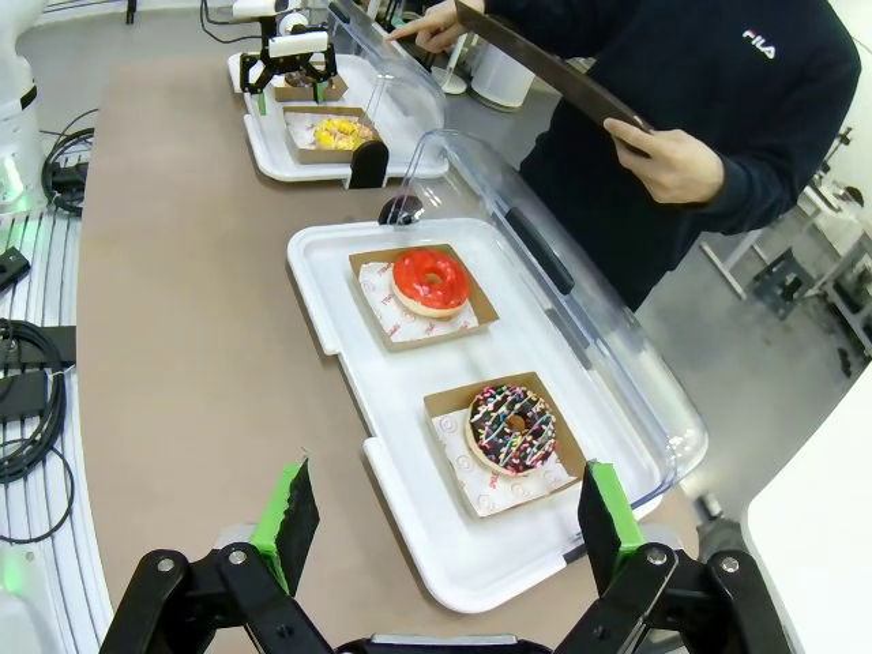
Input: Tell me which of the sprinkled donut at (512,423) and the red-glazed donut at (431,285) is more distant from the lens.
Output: The red-glazed donut is more distant.
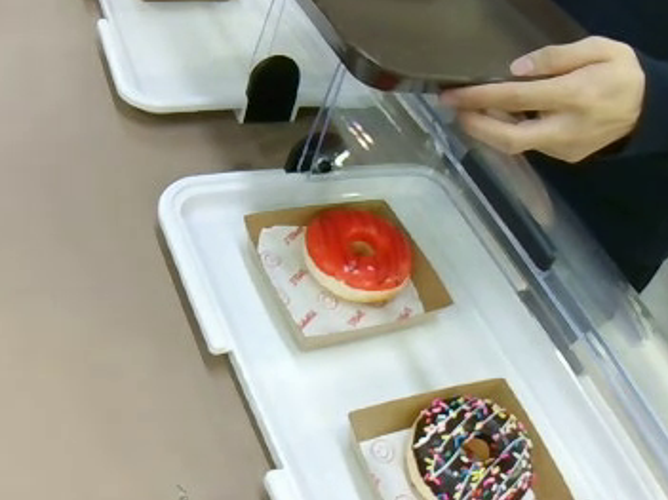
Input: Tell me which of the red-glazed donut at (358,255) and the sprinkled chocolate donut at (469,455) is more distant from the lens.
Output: The red-glazed donut is more distant.
